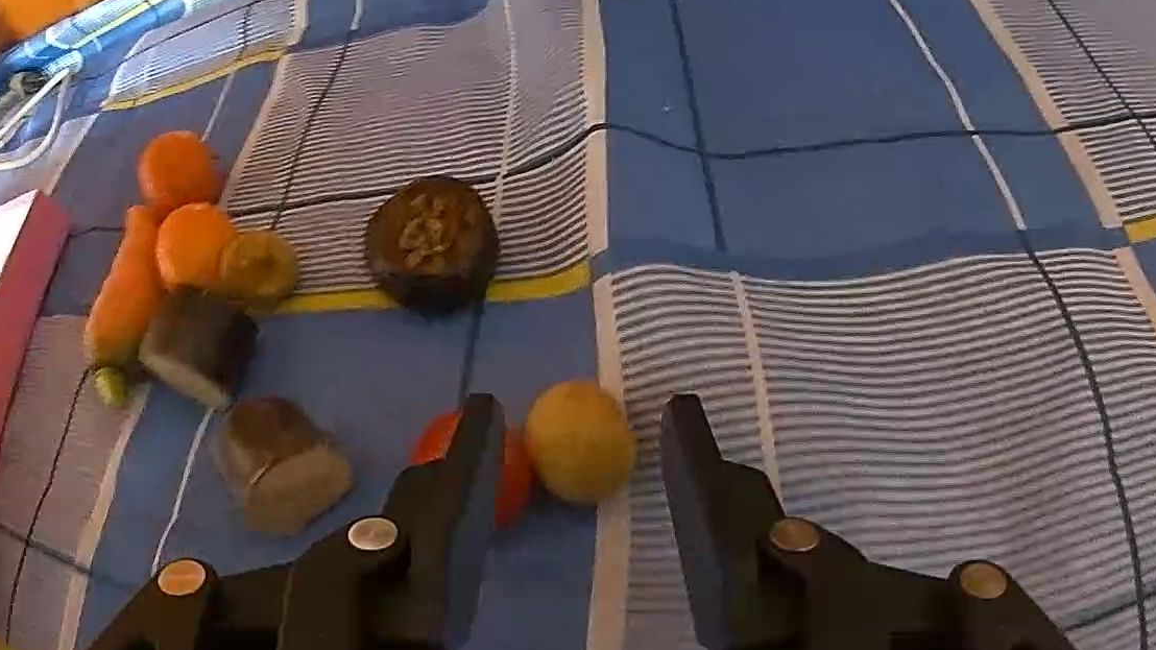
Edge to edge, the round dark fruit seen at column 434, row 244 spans 0.040 metres.
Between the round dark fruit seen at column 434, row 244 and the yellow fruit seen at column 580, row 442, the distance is 0.075 metres.
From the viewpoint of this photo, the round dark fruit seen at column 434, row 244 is 0.179 metres away.
